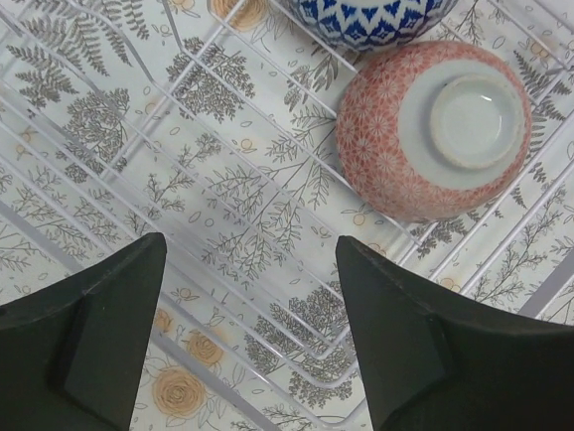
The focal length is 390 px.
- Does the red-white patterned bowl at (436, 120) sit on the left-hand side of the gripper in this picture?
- No
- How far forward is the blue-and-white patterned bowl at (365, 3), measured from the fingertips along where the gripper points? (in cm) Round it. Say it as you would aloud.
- Thirteen centimetres
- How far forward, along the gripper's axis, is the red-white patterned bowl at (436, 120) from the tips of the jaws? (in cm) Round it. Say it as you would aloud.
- Seven centimetres
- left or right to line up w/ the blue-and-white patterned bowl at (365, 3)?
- Right
